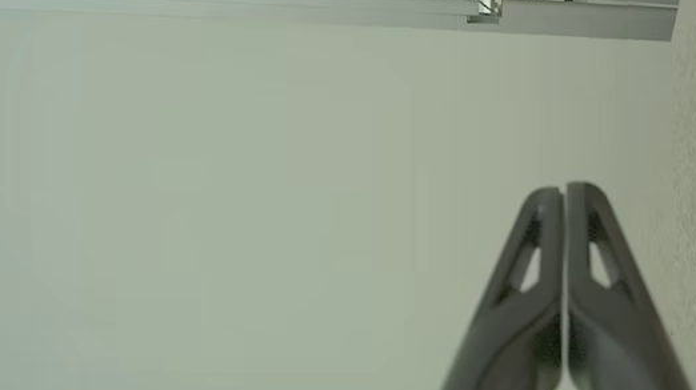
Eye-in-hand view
the surface at 211,36-the surface at 32,176 closer to camera: surface at 211,36
d(the surface at 475,222, the surface at 211,36) (centimeters): 40.0
the surface at 479,79 or the surface at 475,222 farther away: surface at 475,222
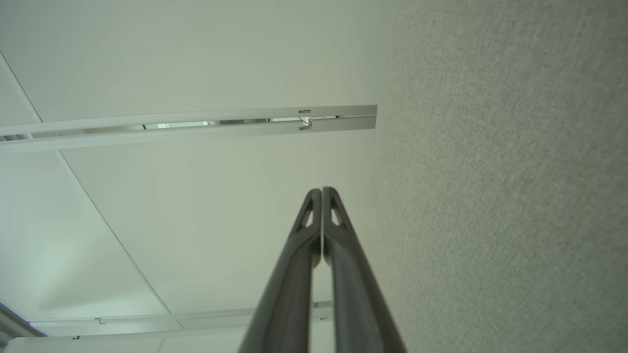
the surface at 133,302-the surface at 62,31 closer to camera: surface at 62,31
d(the surface at 62,31, the surface at 528,252) (centimeters): 97.4
the surface at 278,84 or the surface at 580,190 farther away: surface at 278,84
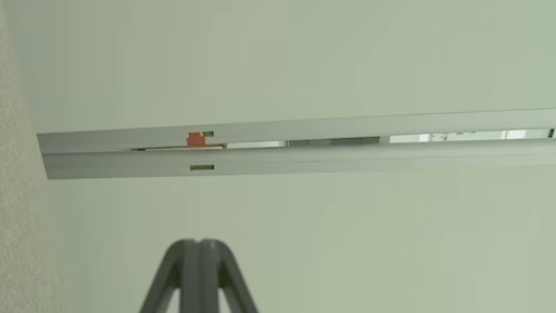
the surface at 484,291-the surface at 137,159 closer to camera: surface at 137,159
d(the surface at 534,283, the surface at 137,159) (centimeters): 65.7
the surface at 541,54 or the surface at 534,283 farther away: surface at 534,283
